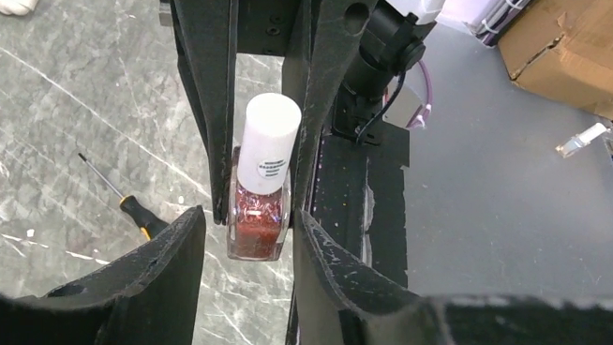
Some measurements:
Depth estimate for the bottle near (260, 195), please. I need it in cm. No need to be exact.
=> 13 cm.
Judging from the image, how far is the bottle near (260, 195) from the white cap near (274, 111), in cm? No need to be exact.
=> 3 cm.
How far into the scene is the white cap near (274, 111), counting from the camera, in cm? No need to be exact.
=> 11 cm.
